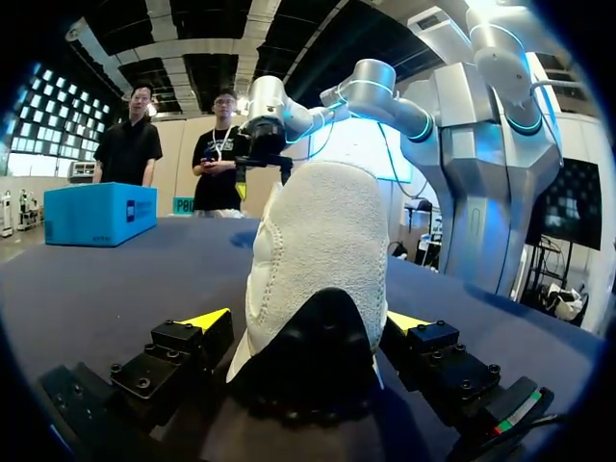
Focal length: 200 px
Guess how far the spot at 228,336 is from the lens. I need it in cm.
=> ~9.7 cm
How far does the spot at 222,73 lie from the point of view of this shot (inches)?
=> ~142.6 in
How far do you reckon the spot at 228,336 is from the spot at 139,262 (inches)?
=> ~11.1 in
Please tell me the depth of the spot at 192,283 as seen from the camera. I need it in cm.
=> ~22.5 cm
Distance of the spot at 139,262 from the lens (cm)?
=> ~25.3 cm
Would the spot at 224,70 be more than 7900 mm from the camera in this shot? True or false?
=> False
